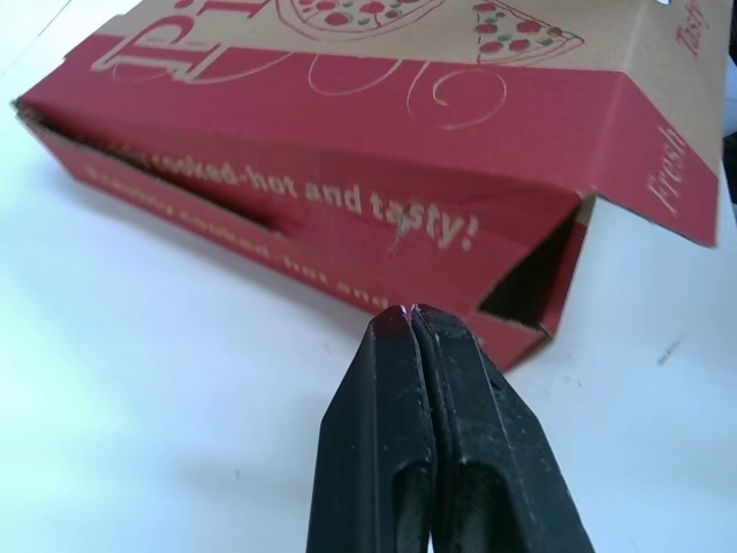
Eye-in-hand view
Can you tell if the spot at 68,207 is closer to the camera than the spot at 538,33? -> nope
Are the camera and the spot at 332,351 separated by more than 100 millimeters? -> yep
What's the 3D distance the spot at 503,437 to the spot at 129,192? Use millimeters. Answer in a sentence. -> The distance is about 188 millimeters.
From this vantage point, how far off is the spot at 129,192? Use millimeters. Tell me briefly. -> Approximately 193 millimeters.
